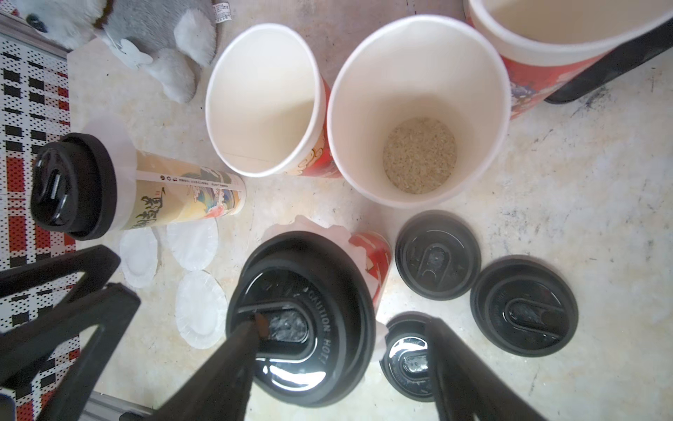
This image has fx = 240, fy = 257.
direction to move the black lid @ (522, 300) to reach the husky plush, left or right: left
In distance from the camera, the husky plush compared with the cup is farther.
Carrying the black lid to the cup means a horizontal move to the left in the frame.
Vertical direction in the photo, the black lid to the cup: up.
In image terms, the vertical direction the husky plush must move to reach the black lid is down.
